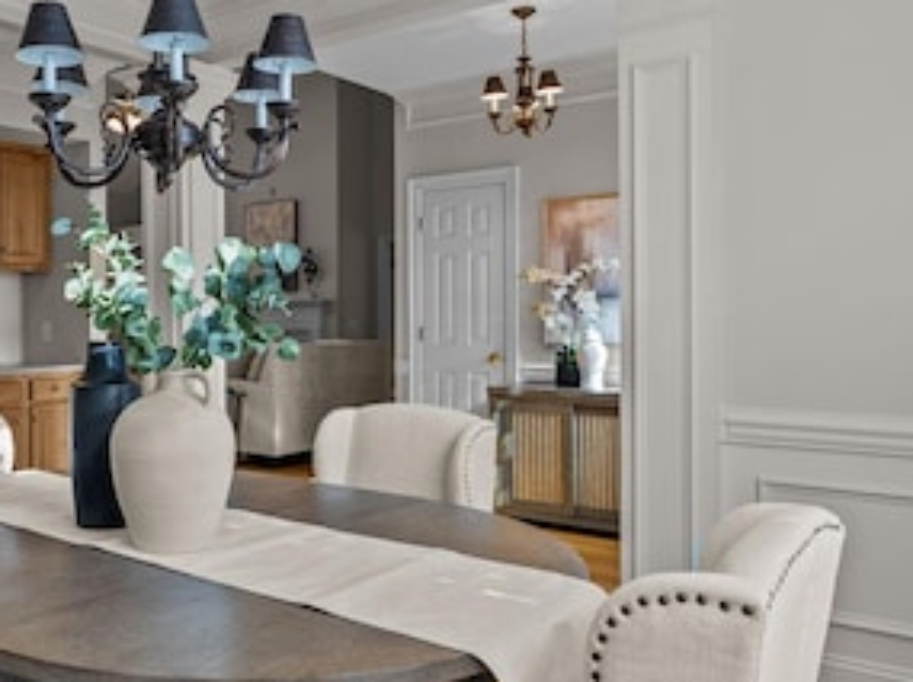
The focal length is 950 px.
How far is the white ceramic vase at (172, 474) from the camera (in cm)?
176.7
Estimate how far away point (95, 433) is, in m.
1.968
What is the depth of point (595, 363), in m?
5.420
